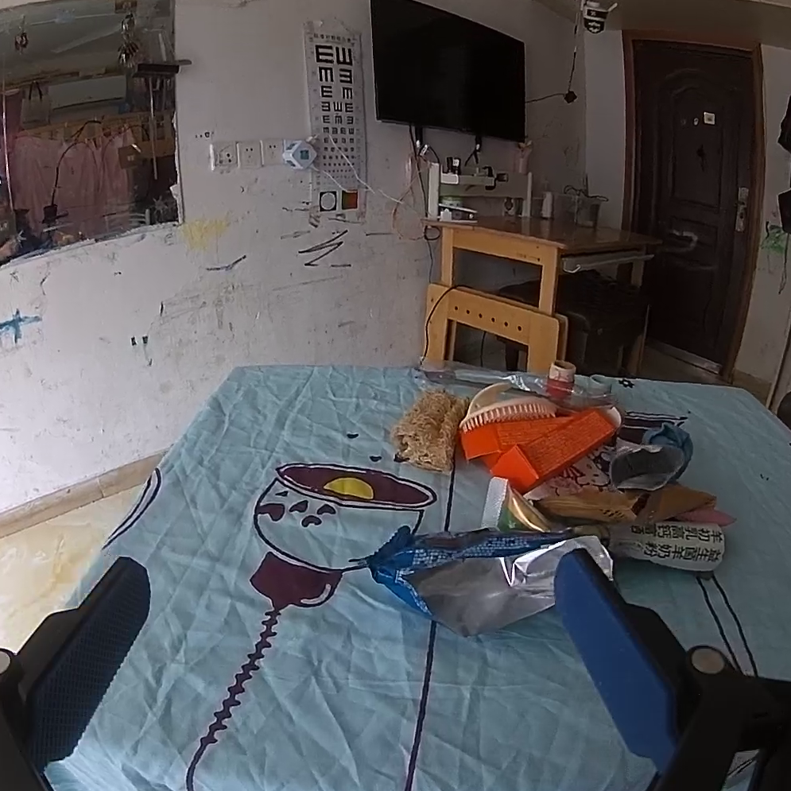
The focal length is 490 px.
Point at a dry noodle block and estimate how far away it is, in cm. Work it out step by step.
Location: (428, 428)
Edges: (398, 421), (456, 435)
Apparent span = √((456 - 398)² + (435 - 421)²) = 60 px
Actual span ≈ 4.3 cm
Distance from the camera = focal length · actual span / apparent span = 490 · 4.3 / 60 = 35.1 cm
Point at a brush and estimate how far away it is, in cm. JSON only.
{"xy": [505, 409], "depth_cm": 32.2}
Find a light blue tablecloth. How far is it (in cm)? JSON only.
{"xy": [312, 676], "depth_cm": 19.6}
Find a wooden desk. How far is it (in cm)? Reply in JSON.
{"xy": [549, 278], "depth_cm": 158.4}
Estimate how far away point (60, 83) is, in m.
0.93
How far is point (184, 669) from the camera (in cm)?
19.6
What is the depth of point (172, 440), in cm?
160.2
